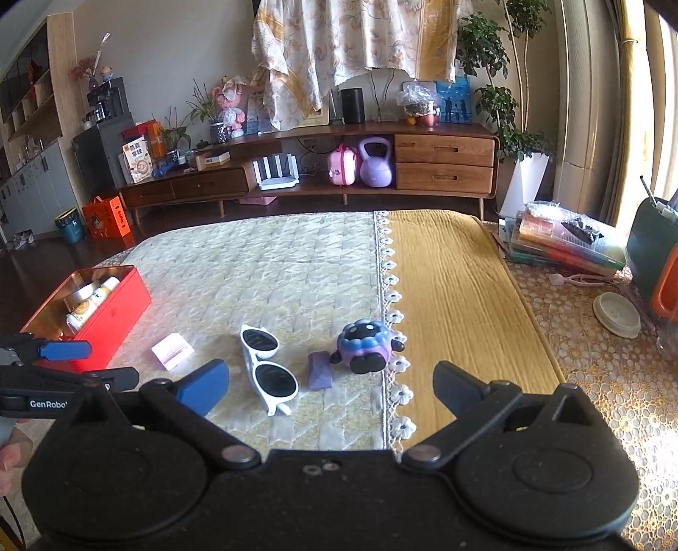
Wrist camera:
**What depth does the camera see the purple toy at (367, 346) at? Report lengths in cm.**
Roughly 26.2 cm from the viewpoint.

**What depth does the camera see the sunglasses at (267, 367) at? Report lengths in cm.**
Roughly 28.5 cm from the viewpoint.

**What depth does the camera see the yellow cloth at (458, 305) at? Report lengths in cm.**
Roughly 34.9 cm from the viewpoint.

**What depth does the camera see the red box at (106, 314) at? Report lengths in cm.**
Roughly 33.0 cm from the viewpoint.

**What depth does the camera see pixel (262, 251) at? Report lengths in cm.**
Roughly 49.9 cm from the viewpoint.

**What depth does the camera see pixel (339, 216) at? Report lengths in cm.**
Roughly 57.5 cm from the viewpoint.

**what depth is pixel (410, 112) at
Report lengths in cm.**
About 138.9 cm.

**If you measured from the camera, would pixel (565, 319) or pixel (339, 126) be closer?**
Pixel (565, 319) is closest.

